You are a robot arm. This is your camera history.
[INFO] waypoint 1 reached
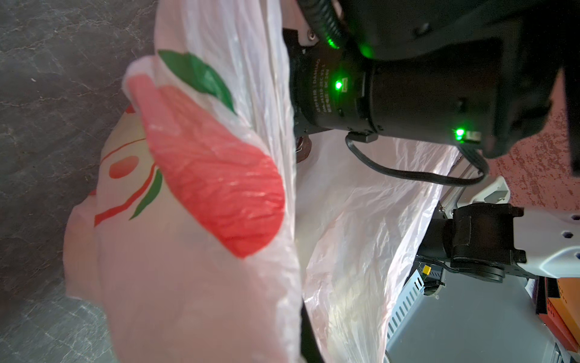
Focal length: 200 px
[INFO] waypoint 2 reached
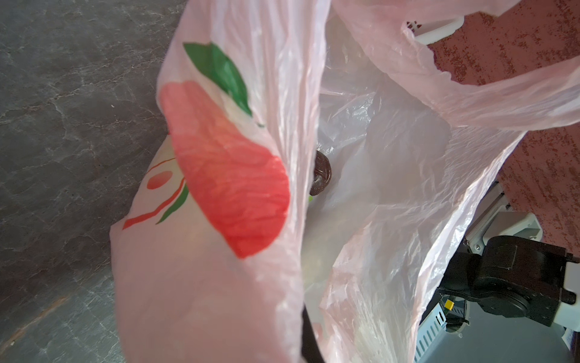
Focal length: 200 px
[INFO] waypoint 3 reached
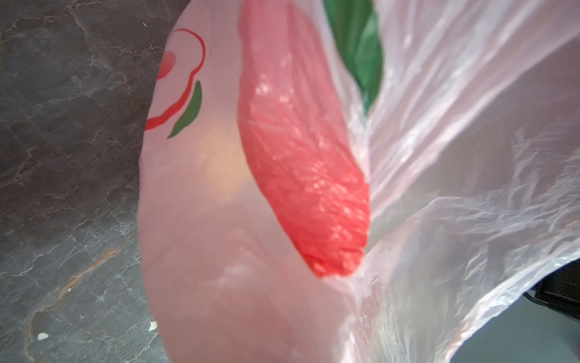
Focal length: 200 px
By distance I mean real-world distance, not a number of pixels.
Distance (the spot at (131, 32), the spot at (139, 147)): 3.7 inches.
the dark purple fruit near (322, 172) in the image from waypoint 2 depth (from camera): 10.4 inches.
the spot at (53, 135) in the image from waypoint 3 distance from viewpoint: 6.6 inches.
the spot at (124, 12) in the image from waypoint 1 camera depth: 9.4 inches.
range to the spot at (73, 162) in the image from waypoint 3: 6.8 inches.
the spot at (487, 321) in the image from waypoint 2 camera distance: 15.6 inches.
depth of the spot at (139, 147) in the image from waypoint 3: 7.3 inches.
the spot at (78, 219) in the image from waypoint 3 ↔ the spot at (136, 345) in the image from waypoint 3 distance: 4.8 inches.
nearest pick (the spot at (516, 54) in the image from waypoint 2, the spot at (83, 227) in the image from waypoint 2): The spot at (83, 227) in the image from waypoint 2.
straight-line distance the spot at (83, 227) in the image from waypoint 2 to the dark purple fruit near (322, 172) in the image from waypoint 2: 10.5 inches.
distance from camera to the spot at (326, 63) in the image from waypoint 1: 4.6 inches.
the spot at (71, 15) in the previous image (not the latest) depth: 9.5 inches.
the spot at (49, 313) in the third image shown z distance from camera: 6.7 inches.
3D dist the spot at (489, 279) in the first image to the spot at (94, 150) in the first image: 18.0 inches.
